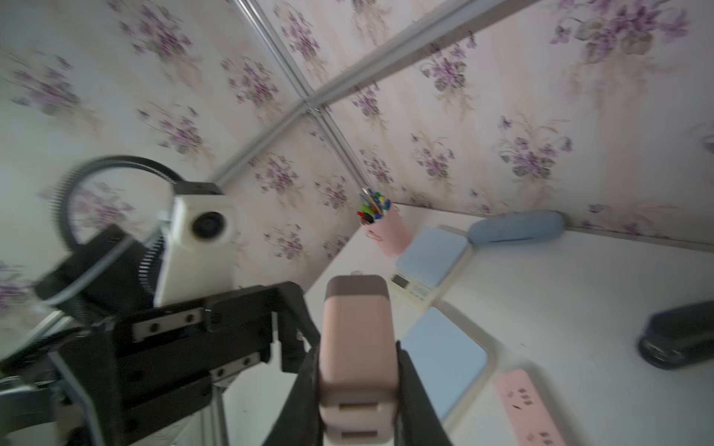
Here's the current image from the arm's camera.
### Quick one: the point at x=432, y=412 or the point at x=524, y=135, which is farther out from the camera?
The point at x=524, y=135 is deeper.

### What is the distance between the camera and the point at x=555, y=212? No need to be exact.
About 439 millimeters.

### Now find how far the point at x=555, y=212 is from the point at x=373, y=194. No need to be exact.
369 millimeters

